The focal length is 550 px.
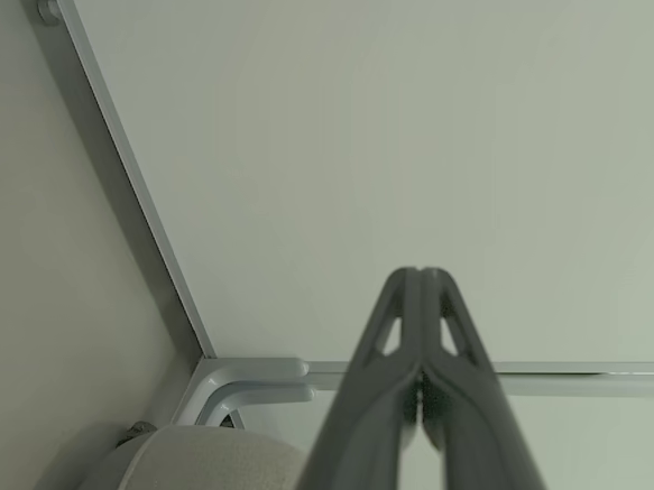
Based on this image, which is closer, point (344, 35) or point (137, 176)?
point (344, 35)

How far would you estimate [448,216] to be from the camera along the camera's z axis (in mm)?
714

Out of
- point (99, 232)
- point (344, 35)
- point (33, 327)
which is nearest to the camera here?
point (344, 35)

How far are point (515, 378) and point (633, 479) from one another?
376mm

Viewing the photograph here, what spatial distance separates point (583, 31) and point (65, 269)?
0.680 metres

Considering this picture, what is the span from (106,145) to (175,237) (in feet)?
0.531

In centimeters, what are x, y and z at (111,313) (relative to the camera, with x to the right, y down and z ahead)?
(-30.6, 9.8, 83.5)

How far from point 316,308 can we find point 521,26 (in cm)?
50.0

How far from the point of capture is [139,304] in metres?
0.899

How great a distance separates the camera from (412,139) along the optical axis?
65.9 centimetres

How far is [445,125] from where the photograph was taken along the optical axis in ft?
2.096

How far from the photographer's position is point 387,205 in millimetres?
722

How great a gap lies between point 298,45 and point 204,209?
275mm

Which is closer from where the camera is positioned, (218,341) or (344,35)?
(344,35)

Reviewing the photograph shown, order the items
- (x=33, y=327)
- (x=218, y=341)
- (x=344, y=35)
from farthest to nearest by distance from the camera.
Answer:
(x=218, y=341) → (x=33, y=327) → (x=344, y=35)

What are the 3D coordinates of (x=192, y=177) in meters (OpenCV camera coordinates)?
(-0.174, -0.090, 0.758)

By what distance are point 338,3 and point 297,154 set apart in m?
0.190

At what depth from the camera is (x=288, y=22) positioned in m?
0.610

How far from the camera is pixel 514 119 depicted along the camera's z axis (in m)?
0.614

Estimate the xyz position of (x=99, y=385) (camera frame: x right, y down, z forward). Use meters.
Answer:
(-0.313, 0.195, 0.805)

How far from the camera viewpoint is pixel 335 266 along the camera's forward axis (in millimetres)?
802

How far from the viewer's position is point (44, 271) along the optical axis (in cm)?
71.5

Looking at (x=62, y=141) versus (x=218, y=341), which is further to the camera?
(x=218, y=341)
